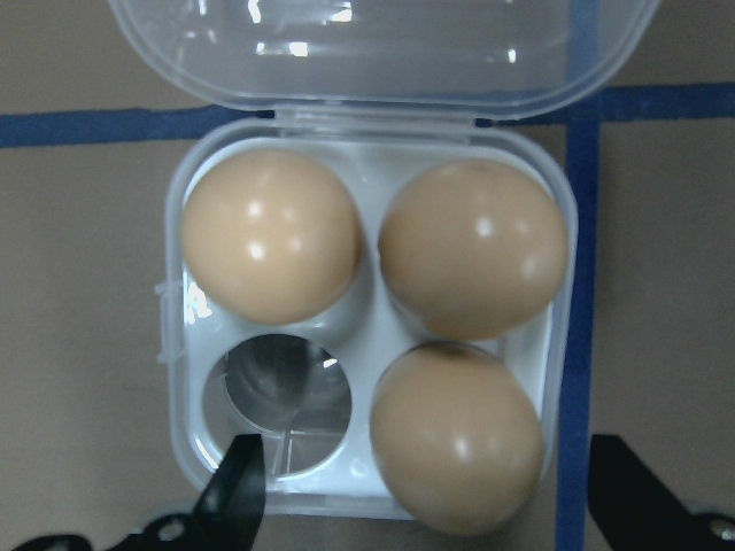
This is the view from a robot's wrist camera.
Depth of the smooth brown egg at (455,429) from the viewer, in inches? approx. 4.7 inches
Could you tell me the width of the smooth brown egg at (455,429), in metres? approx. 0.040 metres
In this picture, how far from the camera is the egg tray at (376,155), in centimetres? approx. 13.5 centimetres
